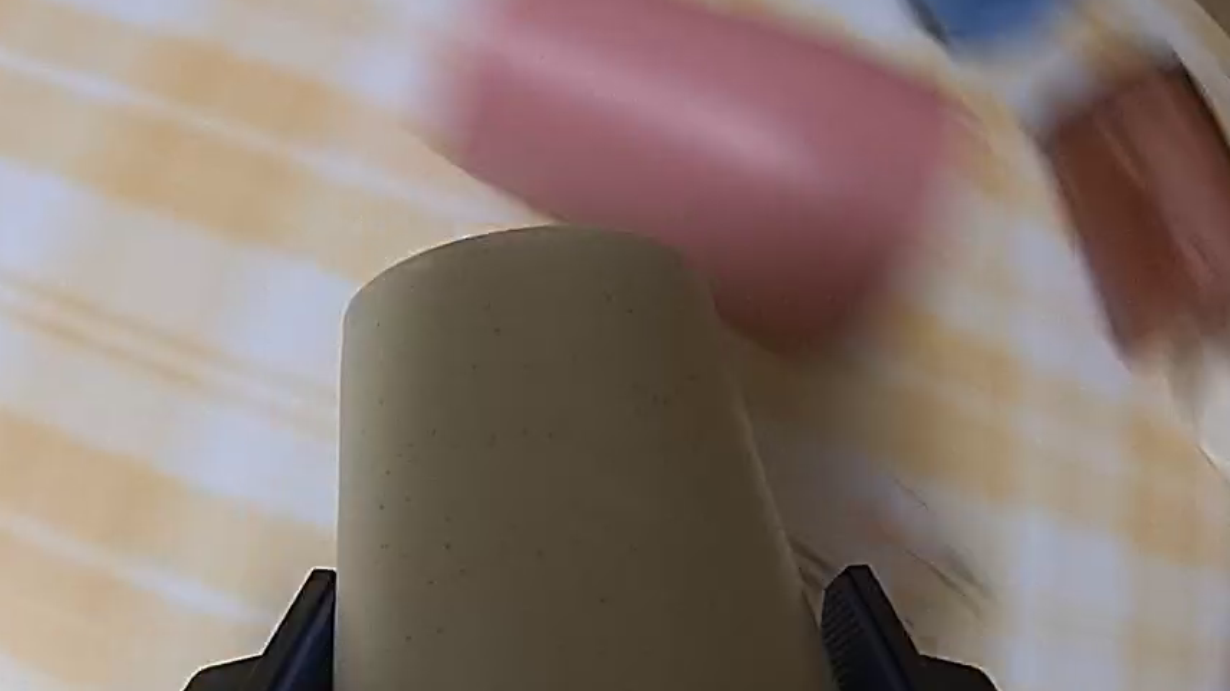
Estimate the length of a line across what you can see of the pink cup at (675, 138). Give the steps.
Real size ≈ 10.3 cm
Edges: (453, 43), (915, 241)
Size in the image = √((915 - 453)² + (241 - 43)²) = 503 px
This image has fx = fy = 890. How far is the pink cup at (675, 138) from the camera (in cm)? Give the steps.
Distance = focal length · real size / size in the image = 890 · 10.3 / 503 = 18.2 cm
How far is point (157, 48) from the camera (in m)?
0.201
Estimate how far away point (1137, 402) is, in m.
0.272
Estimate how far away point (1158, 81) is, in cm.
24.7
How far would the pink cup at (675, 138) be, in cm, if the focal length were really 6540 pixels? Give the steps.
Distance = focal length · real size / size in the image = 6540 · 10.3 / 503 = 133.9 cm
